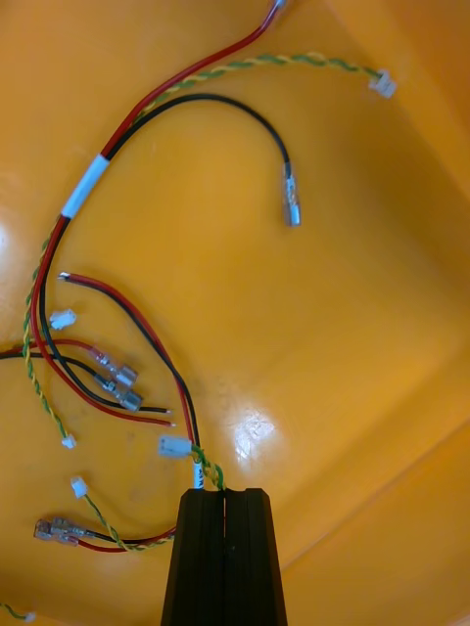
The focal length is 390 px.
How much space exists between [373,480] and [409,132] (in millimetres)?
171

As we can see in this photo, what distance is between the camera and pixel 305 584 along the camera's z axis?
21.4 centimetres

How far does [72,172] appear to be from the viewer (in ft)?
0.42

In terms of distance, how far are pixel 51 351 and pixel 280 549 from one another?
0.561 ft

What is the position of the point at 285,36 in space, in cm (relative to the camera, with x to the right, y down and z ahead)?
(1.8, -8.7, 12.0)

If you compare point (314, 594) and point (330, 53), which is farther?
point (314, 594)

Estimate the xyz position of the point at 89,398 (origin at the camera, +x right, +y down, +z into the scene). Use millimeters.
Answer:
(-57, 36, 160)

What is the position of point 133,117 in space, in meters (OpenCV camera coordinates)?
(-0.030, -0.062, 0.122)

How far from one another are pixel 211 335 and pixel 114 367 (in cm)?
4.1

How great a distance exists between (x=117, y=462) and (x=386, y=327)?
0.446 ft

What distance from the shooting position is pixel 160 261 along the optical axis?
5.63 inches

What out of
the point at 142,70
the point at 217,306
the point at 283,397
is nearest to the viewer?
the point at 142,70

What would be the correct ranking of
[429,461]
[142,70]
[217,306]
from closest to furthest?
[142,70] < [217,306] < [429,461]

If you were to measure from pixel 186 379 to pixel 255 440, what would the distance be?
4.9cm

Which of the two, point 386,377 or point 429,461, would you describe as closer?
point 386,377

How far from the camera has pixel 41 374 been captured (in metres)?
0.15

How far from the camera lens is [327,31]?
0.12 meters

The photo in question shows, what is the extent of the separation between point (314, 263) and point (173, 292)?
0.06 m

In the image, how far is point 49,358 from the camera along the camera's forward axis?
14.5cm

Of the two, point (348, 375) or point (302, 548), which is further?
point (302, 548)

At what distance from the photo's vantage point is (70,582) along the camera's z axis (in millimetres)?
206

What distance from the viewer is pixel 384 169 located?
0.14 metres

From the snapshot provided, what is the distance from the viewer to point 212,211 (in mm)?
139
